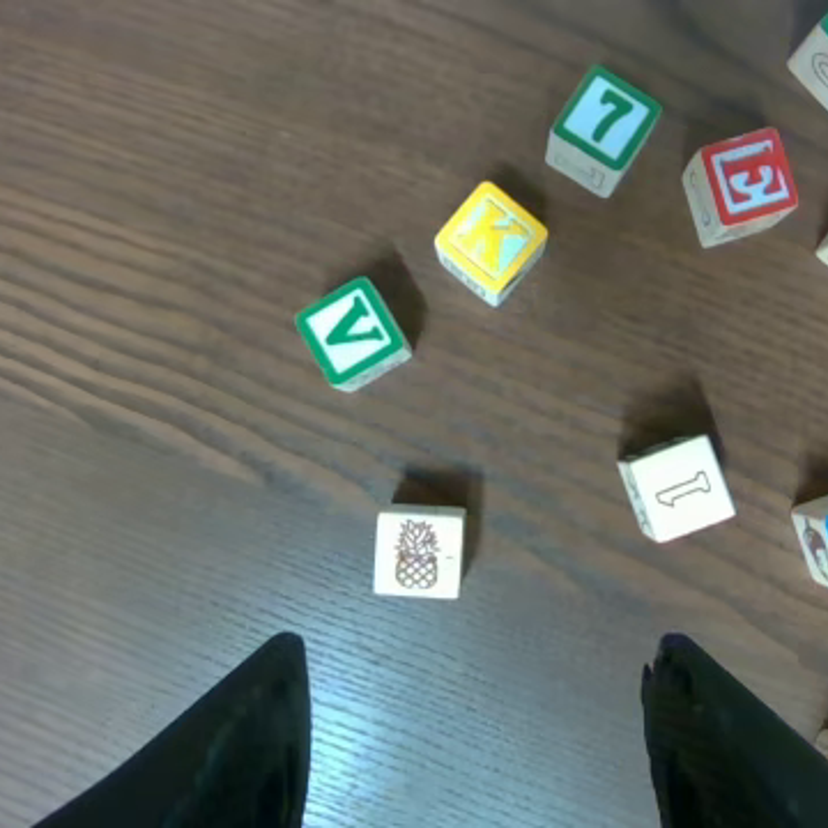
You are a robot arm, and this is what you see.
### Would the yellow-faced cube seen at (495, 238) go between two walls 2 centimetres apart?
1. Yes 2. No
2

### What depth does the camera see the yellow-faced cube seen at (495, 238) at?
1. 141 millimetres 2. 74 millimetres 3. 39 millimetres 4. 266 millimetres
4

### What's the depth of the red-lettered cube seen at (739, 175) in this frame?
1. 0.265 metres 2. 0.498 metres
1

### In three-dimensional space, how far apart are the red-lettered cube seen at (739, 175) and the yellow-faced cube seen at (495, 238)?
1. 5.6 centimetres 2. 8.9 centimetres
2

